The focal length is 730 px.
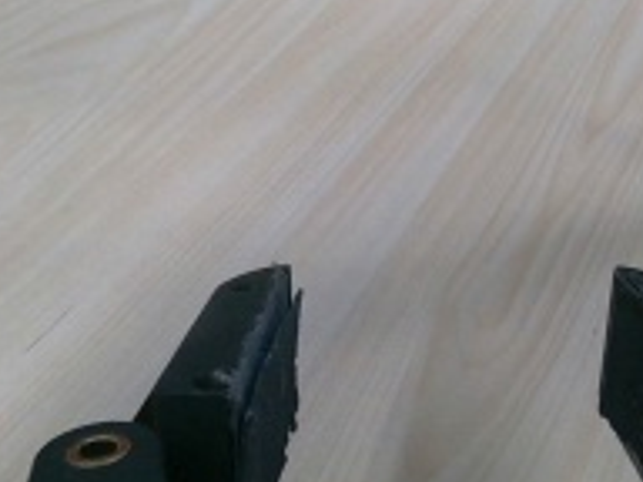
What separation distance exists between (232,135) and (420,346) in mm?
101

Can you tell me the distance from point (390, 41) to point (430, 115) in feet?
0.158

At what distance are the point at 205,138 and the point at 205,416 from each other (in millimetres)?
185

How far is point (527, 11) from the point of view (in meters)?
0.324

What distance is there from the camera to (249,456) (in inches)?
2.97

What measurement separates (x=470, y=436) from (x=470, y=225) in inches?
2.96

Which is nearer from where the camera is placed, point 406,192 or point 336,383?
point 336,383

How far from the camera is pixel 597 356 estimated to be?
0.197 metres

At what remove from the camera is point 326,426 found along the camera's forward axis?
177 mm

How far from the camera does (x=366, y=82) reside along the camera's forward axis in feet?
0.913

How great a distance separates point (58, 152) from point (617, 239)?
18.1 centimetres

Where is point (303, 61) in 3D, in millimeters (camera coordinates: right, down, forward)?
(-6, -68, 284)

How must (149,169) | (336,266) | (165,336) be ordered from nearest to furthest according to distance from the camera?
(165,336) < (336,266) < (149,169)

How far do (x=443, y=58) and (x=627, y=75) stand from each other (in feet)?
0.258

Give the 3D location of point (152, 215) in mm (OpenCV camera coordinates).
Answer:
(-50, -7, 223)

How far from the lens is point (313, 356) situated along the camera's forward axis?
0.192 meters

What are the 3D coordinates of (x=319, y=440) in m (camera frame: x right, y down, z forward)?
(0.000, 0.048, 0.175)

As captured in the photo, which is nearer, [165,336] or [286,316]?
[286,316]

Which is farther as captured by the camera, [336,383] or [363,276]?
[363,276]

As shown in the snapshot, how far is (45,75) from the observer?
0.871ft

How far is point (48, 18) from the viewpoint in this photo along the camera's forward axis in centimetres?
28.9

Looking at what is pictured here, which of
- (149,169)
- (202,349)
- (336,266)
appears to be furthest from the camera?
(149,169)

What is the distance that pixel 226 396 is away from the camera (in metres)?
0.072
